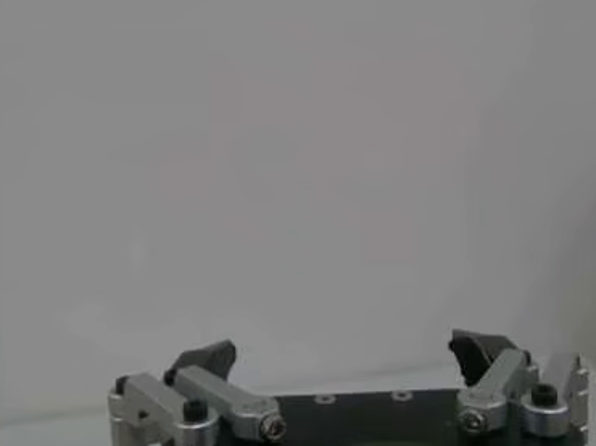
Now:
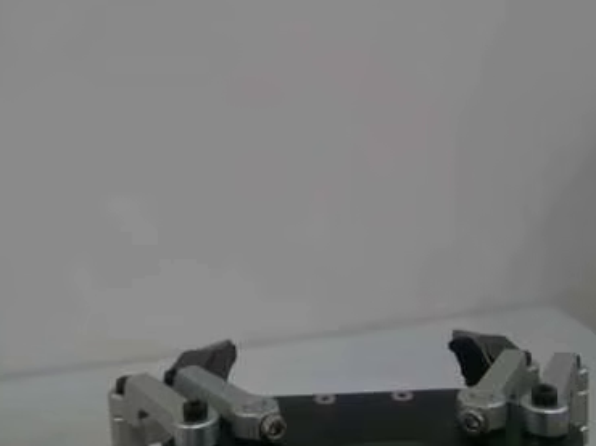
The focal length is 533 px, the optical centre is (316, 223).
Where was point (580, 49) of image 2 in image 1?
[595, 97]
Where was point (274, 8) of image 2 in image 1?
[289, 59]
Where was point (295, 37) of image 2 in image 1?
[310, 87]
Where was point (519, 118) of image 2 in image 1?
[534, 165]
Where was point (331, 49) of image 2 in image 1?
[345, 98]
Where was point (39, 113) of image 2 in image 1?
[56, 161]
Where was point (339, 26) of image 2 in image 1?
[353, 76]
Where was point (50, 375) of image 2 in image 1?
[61, 423]
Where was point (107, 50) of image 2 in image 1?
[124, 100]
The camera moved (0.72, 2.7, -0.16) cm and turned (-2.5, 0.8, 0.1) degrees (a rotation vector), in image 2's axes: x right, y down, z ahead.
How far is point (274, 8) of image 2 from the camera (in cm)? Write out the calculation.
Same point in image 1: (289, 59)
Lens distortion: small
Without the rotation = (289, 59) rotated by (2.5, -0.8, -0.1) degrees = (281, 33)
Disparity in y = 33 - 8 = 25 px
Pixels from centre = 33 - 223 = -190 px
Depth = (focal length * move down - pixels from centre * move ahead) / disparity = (533 * 2.7 - (-190) * (-0.16)) / 25 = (1439.1 - 30.4) / 25 = 1408.7 / 25 = 56.3 cm
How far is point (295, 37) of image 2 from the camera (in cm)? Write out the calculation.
Same point in image 1: (310, 87)
Lens distortion: small
Without the rotation = (310, 87) rotated by (2.5, -0.8, -0.1) degrees = (302, 62)
Disparity in y = 62 - 37 = 25 px
Pixels from centre = 62 - 223 = -161 px
Depth = (focal length * move down - pixels from centre * move ahead) / disparity = (533 * 2.7 - (-161) * (-0.16)) / 25 = (1439.1 - 25.76) / 25 = 1413.34 / 25 = 56.5 cm
